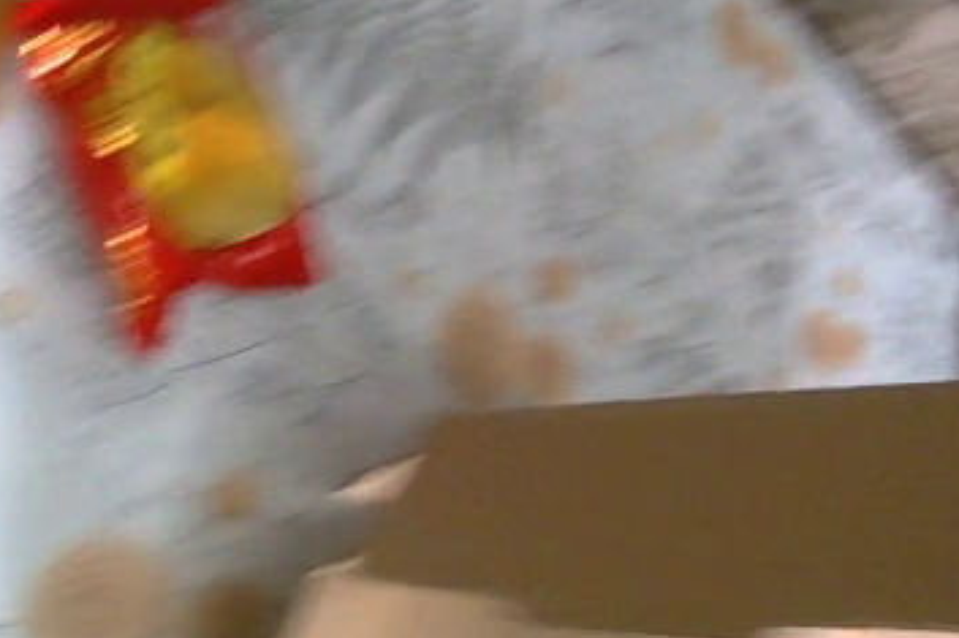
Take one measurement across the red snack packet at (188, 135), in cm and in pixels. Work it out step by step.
True size ≈ 6.0 cm
Edge pixels: (75, 179), (265, 106)
Size in the image = √((265 - 75)² + (179 - 106)²) = 204 px
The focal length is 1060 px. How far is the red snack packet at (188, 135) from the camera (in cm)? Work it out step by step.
Depth = focal length · true size / size in the image = 1060 · 6.0 / 204 = 31.2 cm
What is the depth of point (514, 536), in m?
0.231
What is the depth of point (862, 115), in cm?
67.0
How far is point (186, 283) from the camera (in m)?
0.296
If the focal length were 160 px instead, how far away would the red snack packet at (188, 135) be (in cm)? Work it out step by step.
Depth = focal length · true size / size in the image = 160 · 6.0 / 204 = 4.7 cm
